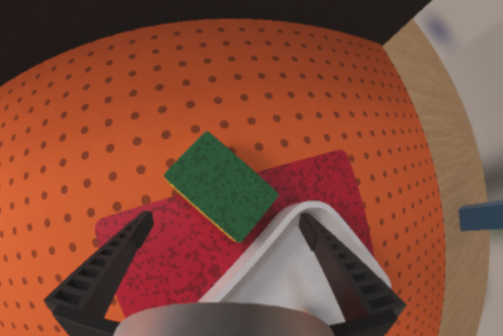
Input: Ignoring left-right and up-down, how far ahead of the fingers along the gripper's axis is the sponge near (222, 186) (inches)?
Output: 3.5
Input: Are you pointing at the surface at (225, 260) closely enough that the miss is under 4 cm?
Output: no
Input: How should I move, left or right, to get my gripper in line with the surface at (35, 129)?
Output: left
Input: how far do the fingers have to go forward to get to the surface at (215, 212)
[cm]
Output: 7.4
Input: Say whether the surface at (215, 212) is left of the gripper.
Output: yes
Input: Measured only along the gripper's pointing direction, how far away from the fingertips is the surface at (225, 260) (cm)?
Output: 8.0
